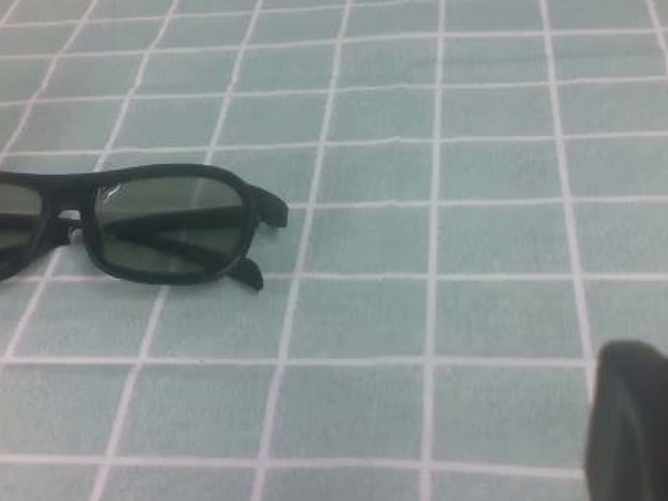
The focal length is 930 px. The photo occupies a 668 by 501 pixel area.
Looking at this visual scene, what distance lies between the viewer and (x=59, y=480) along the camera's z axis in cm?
27.7

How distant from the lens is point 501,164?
36.7cm

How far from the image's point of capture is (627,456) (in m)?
0.105

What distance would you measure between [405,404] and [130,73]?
9.58 inches

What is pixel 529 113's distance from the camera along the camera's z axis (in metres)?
0.390

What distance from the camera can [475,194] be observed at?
0.355 meters

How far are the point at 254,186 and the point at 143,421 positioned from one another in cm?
11.8

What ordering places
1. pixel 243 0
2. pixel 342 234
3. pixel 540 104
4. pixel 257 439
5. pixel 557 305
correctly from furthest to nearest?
pixel 243 0 → pixel 540 104 → pixel 342 234 → pixel 557 305 → pixel 257 439

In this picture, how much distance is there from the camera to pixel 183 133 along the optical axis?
406 mm

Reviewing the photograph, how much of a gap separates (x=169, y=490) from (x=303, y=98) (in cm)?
20.5

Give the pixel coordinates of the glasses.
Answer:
(76,192)

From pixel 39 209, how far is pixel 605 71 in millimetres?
246

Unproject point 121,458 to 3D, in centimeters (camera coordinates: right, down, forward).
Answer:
(-6.4, 6.3, 28.0)

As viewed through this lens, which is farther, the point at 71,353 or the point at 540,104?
the point at 540,104

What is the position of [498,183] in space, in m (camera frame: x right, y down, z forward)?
(0.063, -0.026, 0.358)

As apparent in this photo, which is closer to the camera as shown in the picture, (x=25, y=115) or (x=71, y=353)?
(x=71, y=353)

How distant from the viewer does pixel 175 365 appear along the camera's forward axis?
1.004 feet

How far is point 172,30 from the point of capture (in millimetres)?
477
